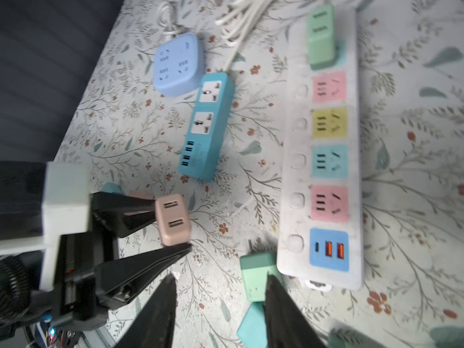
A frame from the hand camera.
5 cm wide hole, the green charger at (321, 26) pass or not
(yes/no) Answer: Yes.
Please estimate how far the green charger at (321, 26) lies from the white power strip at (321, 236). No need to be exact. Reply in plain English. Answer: Measured in 3D, the distance from the green charger at (321, 26) to the white power strip at (321, 236) is 20 cm.
